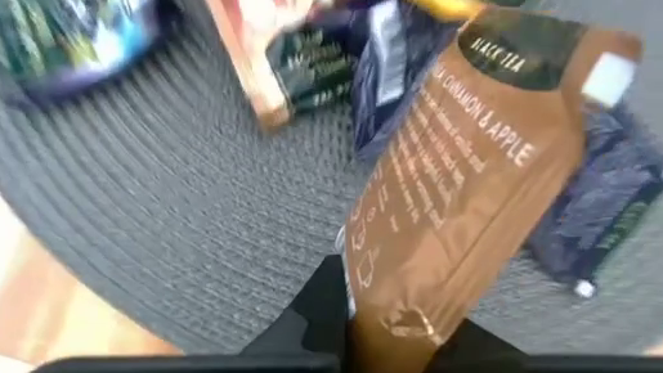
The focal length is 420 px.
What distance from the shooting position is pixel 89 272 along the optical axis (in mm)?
140

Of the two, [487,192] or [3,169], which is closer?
[487,192]

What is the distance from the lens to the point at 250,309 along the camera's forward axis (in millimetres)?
143

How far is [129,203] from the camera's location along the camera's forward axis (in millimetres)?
145

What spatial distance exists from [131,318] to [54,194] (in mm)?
52

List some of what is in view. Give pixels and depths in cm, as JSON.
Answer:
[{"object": "brown tea sachet", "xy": [467, 189], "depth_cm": 6.2}]

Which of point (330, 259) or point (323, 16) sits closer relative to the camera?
point (330, 259)

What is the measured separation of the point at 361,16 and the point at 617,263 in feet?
0.430

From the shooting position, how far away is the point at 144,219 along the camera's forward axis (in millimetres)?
145

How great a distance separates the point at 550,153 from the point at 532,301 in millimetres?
117

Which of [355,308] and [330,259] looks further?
[330,259]

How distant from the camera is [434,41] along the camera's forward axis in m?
0.137

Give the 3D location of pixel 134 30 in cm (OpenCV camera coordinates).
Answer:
(-7.0, -5.6, 14.8)

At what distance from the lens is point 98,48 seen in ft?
0.482

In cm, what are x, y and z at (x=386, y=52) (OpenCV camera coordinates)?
(1.8, -4.4, 14.0)

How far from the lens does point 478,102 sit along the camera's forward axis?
2.64 inches

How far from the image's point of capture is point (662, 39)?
17.8 centimetres

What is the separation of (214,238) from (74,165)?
2.25 inches
